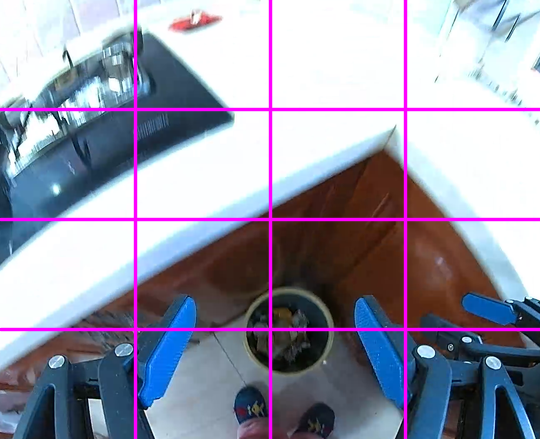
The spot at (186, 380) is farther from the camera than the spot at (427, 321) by 581 mm.
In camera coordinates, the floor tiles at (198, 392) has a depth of 720 mm.
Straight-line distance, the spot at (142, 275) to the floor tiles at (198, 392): 771 mm.
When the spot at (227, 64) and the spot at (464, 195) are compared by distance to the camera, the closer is the spot at (464, 195).
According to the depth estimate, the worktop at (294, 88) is 266 mm from the camera.
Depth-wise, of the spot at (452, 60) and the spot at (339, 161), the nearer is the spot at (339, 161).
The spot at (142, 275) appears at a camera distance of 196 mm.
